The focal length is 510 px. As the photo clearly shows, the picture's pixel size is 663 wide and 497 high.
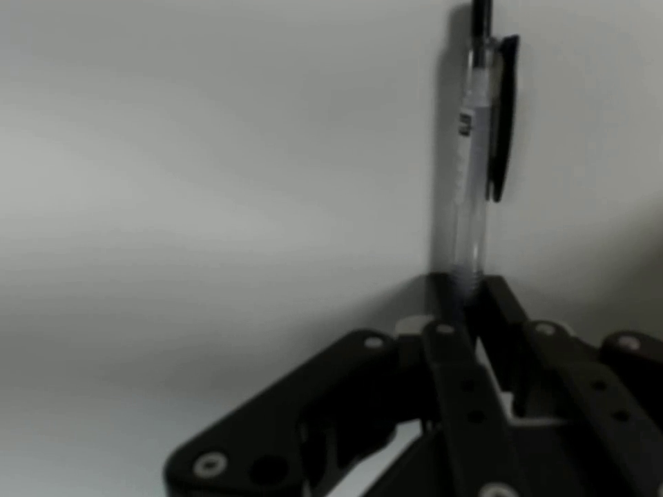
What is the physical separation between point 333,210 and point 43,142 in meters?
0.09

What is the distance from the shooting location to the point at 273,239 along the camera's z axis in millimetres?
168

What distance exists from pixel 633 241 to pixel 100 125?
17.0 cm

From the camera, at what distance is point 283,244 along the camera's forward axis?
0.17m

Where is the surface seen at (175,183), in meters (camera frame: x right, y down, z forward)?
(-0.048, -0.020, 0.163)

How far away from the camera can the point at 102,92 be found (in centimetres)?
15.5

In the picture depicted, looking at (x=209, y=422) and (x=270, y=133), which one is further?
(x=209, y=422)

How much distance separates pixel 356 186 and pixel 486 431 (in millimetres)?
92

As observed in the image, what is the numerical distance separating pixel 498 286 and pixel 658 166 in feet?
0.20

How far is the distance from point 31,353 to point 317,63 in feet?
0.48

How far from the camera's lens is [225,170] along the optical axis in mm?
160

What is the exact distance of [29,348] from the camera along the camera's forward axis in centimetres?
19.2

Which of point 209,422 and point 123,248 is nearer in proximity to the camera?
point 123,248

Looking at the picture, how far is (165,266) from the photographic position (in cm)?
17.5

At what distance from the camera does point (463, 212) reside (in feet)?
0.50

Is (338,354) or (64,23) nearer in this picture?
(338,354)

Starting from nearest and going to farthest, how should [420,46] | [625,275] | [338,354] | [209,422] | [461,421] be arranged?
[461,421]
[338,354]
[420,46]
[625,275]
[209,422]

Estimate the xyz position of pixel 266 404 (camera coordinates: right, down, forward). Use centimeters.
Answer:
(-1.2, 3.0, 10.0)

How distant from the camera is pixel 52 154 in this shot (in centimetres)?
16.4

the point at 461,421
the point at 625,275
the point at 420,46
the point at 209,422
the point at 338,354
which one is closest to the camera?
the point at 461,421

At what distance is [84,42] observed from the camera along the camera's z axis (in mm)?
150

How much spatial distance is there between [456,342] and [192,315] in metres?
0.10

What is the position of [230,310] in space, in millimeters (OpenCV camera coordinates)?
(-35, 21, 179)
